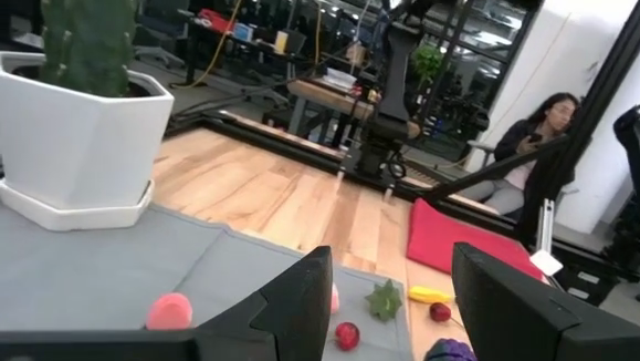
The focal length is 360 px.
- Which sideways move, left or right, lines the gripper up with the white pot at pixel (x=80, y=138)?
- left
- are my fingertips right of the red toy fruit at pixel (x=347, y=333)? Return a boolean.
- true
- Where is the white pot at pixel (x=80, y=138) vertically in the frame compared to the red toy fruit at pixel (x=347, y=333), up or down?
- up
